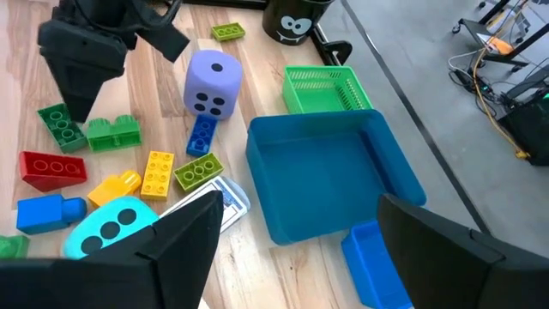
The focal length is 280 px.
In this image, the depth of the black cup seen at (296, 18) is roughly 22.0 inches.
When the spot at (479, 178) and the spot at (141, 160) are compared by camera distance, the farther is the spot at (479, 178).
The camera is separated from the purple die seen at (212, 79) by 15.8 inches.
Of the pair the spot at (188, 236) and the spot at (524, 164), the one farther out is the spot at (524, 164).
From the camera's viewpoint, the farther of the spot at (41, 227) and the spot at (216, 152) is the spot at (216, 152).
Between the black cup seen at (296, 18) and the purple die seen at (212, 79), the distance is 10.5 inches.
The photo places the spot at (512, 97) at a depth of 98.7 inches.
